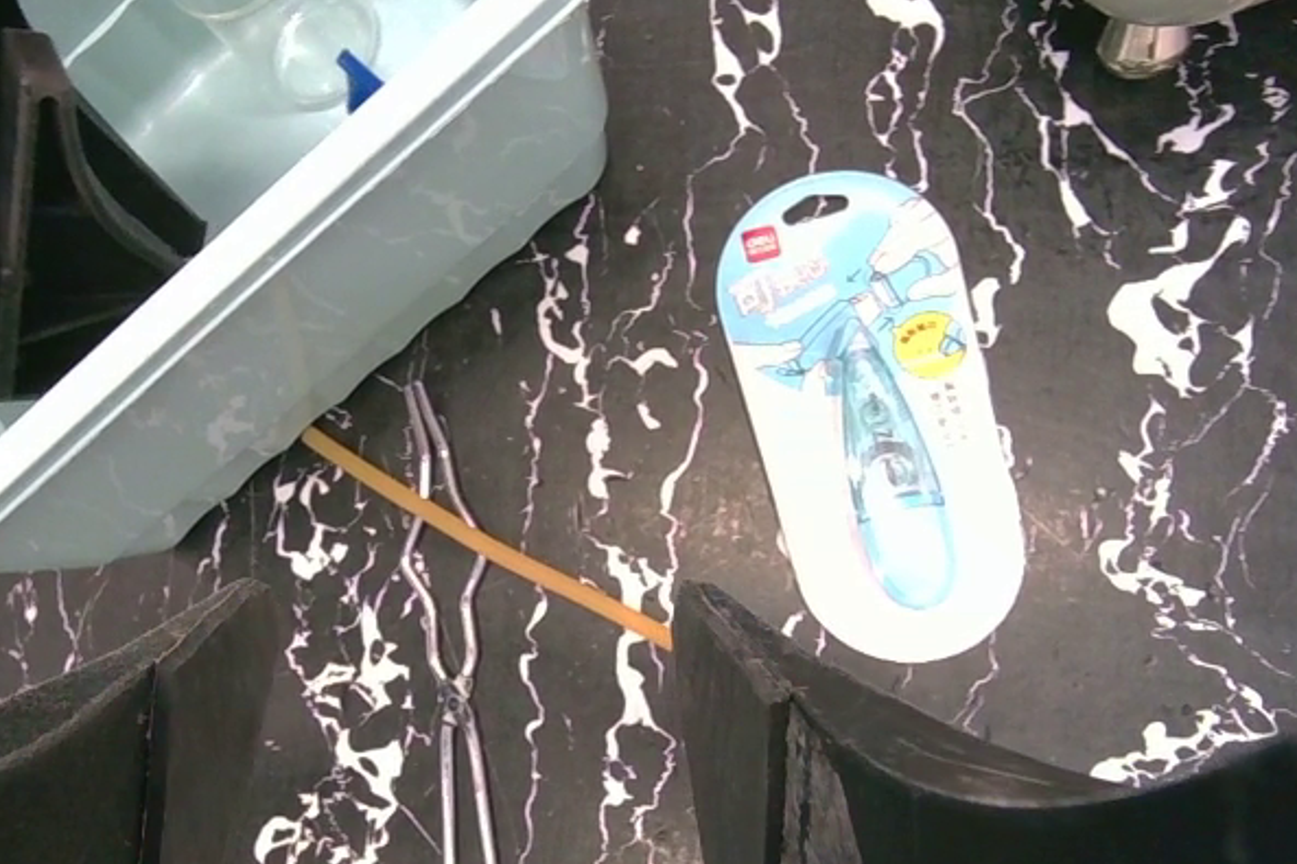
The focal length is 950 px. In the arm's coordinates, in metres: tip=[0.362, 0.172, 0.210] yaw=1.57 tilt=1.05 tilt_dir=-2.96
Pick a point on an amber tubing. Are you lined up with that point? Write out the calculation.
Amber tubing: pixel (326, 447)
Spot straight below the gripper: (659, 616)
Offset right in the picture ≈ -0.123 m
Offset up in the picture ≈ 0.066 m
Picture right, in the arm's axes = (cos(yaw), sin(yaw)) = (cos(1.57), sin(1.57)) = (0.001, 1.000)
Picture up, in the arm's axes = (-sin(yaw), cos(yaw)) = (-1.000, 0.001)
Move = offset right × picture right + offset up × picture up = -0.123 × (0.001, 1.000) + 0.066 × (-1.000, 0.001) = (-0.066, -0.123) m
Goal = tip + move = (0.362, 0.172) + (-0.066, -0.123) = (0.296, 0.049) m
Length of the move = √((-0.066)² + (-0.123)²) = 0.140 m
Lined up (within 0.02 m)? 0.140 ≥ 0.02, so no
